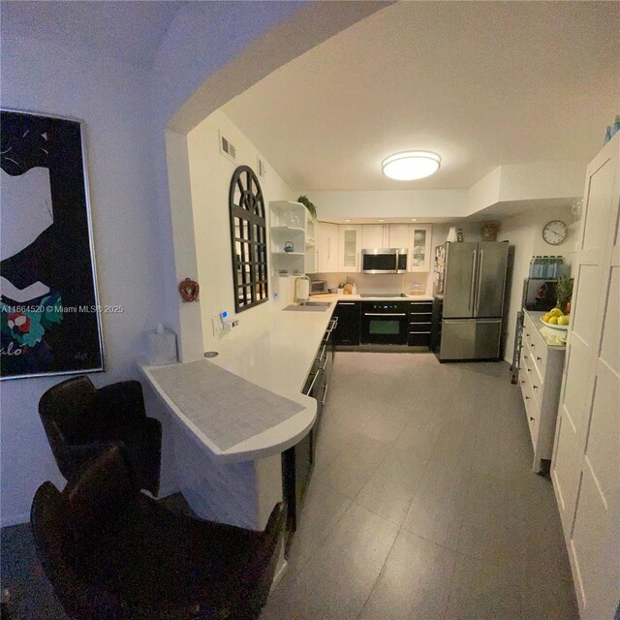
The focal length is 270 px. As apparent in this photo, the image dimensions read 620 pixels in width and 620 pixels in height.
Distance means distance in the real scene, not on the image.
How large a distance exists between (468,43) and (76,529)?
7.97ft

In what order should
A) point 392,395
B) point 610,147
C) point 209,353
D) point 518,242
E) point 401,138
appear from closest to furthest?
point 610,147 < point 209,353 < point 401,138 < point 392,395 < point 518,242

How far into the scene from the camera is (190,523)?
968mm

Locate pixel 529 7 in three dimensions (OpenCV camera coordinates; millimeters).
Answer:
(898, -1239, 1100)

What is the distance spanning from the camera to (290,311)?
135 inches

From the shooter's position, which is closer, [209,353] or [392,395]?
[209,353]

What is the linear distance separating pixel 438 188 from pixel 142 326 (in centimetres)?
414

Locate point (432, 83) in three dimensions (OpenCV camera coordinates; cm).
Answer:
(72, -133, 158)

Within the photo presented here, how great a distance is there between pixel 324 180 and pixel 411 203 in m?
1.44

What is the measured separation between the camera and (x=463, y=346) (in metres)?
4.05

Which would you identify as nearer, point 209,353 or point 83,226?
point 83,226

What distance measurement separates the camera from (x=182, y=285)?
59.9 inches

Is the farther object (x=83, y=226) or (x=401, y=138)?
(x=401, y=138)

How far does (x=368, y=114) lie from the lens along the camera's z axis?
1.91 meters

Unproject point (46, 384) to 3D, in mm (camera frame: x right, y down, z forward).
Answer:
(-1426, 402, 1456)

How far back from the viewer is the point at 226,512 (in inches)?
50.9

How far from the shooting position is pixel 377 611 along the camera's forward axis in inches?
45.3

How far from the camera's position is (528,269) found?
3.56 metres

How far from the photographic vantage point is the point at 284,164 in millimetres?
2945

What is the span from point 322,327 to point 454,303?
2.49 metres

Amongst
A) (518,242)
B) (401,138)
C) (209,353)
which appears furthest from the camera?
(518,242)

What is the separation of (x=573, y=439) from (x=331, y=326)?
2.05m

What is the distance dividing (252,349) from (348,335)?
284cm
